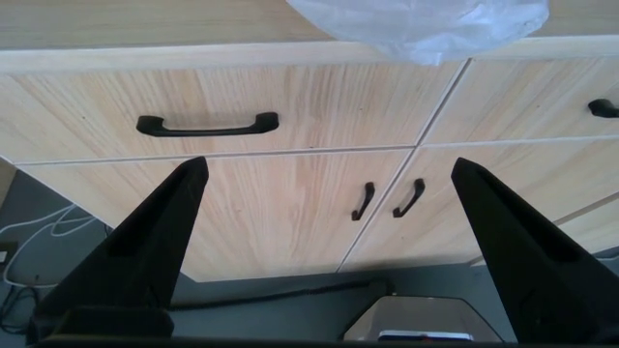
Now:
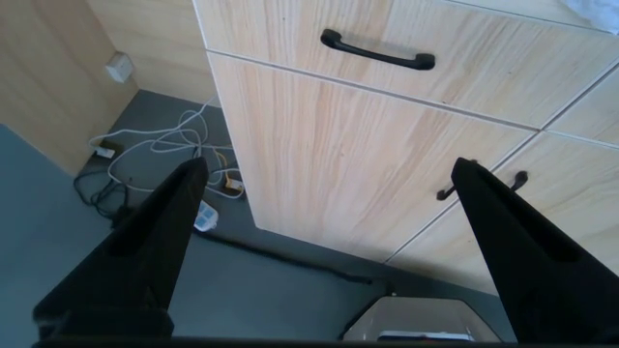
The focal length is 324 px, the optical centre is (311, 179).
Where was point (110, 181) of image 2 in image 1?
[11, 289]
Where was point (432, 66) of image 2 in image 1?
[278, 124]
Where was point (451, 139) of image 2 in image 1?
[337, 173]
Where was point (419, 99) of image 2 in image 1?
[284, 150]
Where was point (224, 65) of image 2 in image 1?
[51, 173]
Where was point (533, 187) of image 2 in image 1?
[434, 187]
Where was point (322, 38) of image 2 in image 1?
[141, 131]
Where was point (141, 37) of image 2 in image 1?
out of view
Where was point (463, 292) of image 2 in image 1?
[418, 272]
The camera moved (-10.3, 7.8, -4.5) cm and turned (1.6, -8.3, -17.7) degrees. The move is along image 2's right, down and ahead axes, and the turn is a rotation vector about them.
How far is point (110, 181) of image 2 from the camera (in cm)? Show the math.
In image 1: (11, 289)
Lens distortion: small
Corrected for the turn = (11, 289) rotated by (-1.6, 8.3, 17.7) degrees = (69, 206)
Disparity in x = 69 - 110 = -41 px
Pixels from centre = 69 - 311 = -242 px
Depth = (focal length * move right - pixels from centre * move ahead) / disparity = (324 * (-10.3) - (-242) * (-4.5)) / (-41) = (-3337.2 - 1089) / (-41) = -4426.2 / (-41) = 108.0 cm
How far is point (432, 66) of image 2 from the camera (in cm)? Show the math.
In image 1: (278, 124)
Lens distortion: small
Corrected for the turn = (278, 124) rotated by (-1.6, 8.3, 17.7) degrees = (341, 133)
Disparity in x = 341 - 432 = -91 px
Pixels from centre = 341 - 311 = 30 px
Depth = (focal length * move right - pixels from centre * move ahead) / disparity = (324 * (-10.3) - 30 * (-4.5)) / (-91) = (-3337.2 - (-135)) / (-91) = -3202.2 / (-91) = 35.2 cm
